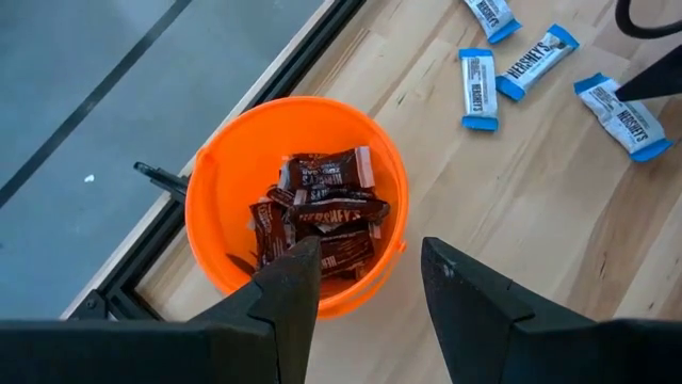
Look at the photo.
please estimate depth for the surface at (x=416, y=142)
Approximately 0.346 metres

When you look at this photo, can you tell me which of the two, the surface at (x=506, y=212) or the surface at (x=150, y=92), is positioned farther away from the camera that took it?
The surface at (x=150, y=92)

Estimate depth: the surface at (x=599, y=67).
Approximately 0.341 metres

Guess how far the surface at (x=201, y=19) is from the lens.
Approximately 1.605 metres

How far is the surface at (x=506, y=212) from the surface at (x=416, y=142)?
Approximately 0.108 metres

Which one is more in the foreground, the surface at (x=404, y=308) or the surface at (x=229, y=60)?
The surface at (x=404, y=308)

